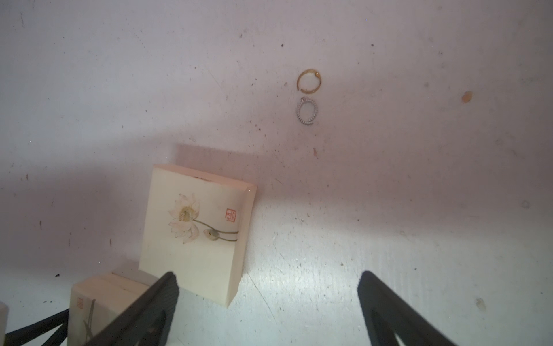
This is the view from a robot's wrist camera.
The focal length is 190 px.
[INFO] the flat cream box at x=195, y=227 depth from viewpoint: 6.3 inches.
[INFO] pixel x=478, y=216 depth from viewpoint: 5.5 inches.
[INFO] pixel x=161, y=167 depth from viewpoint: 6.8 inches.
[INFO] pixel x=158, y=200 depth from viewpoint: 6.7 inches.
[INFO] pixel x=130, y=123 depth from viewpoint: 8.6 inches.
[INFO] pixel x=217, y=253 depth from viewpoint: 6.1 inches.
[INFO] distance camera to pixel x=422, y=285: 5.9 inches.
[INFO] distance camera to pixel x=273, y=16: 7.1 inches.
